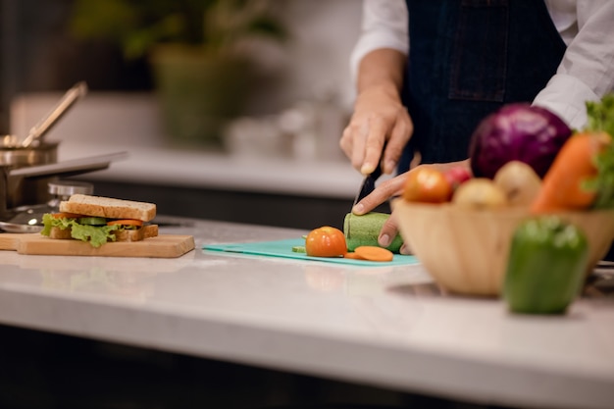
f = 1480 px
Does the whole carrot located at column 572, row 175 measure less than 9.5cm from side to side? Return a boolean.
true
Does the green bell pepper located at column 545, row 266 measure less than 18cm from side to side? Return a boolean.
true
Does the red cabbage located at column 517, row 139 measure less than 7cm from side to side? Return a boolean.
false
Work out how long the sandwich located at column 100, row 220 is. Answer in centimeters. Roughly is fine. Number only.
14
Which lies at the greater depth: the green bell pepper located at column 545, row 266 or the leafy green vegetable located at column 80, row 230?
leafy green vegetable
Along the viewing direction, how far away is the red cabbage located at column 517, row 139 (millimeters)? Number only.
1575
